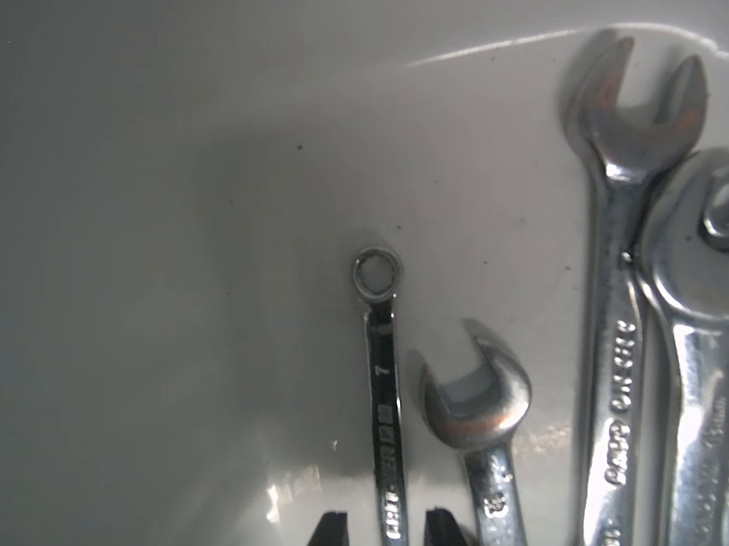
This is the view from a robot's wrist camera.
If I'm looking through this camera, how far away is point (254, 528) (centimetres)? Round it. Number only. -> 12
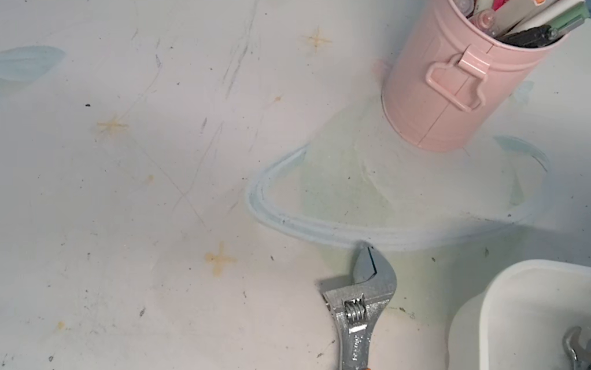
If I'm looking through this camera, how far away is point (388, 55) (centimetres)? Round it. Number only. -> 39
